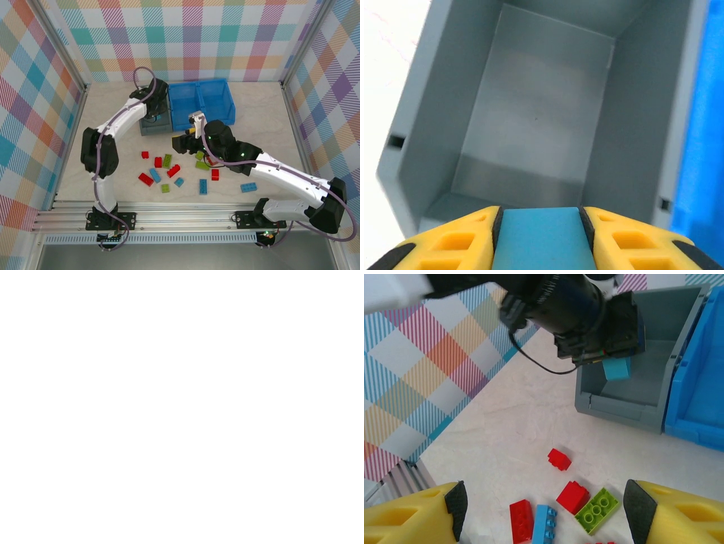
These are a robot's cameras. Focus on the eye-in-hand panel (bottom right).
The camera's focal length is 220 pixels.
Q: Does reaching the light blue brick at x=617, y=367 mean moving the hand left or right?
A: right
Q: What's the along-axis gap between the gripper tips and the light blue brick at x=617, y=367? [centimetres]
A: 22.2
